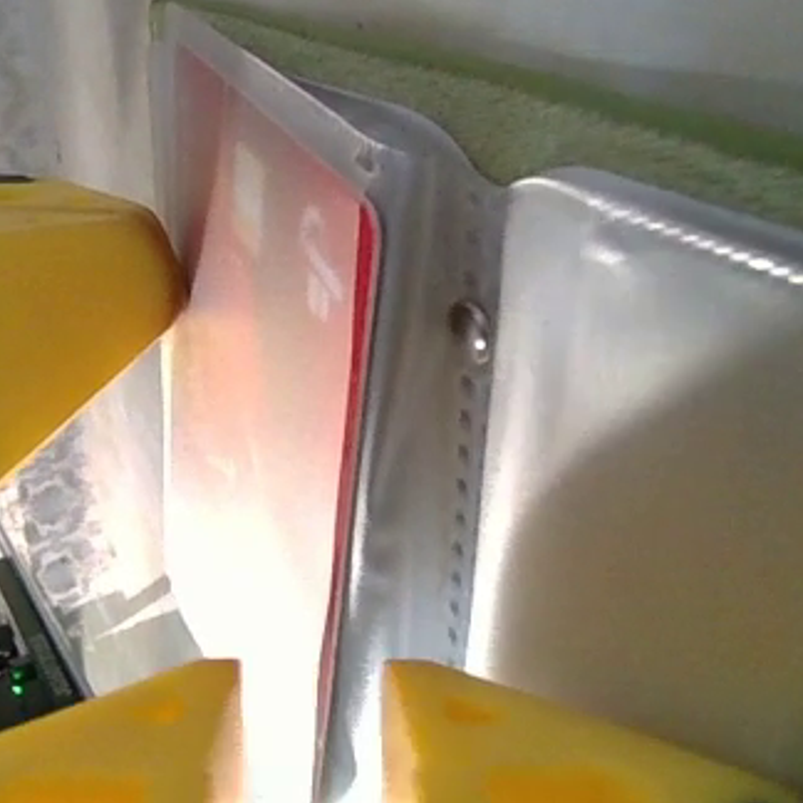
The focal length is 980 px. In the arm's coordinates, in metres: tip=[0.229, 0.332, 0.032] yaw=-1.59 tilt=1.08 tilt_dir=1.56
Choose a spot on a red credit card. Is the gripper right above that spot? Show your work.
Red credit card: at (263, 430)
Going straight down, the gripper lands at: (491, 635)
Error right in the image ≈ -0.039 m
Error up in the image ≈ 0.006 m
Image right, in the arm's axes = (cos(yaw), sin(yaw)) = (cos(-1.59), sin(-1.59)) = (-0.019, -1.000)
Image up, in the arm's axes = (-sin(yaw), cos(yaw)) = (1.000, -0.019)
Move = error right * image right + error up * image up = -0.039 * (-0.019, -1.000) + 0.006 * (1.000, -0.019) = (0.007, 0.039) m
Target = tip + move = (0.229, 0.332) + (0.007, 0.039) = (0.236, 0.371) m
Distance to move = sqrt(0.007^2 + 0.039^2) = 0.040 m
Lined up (within 0.02 m)? 0.040 >= 0.02, so no
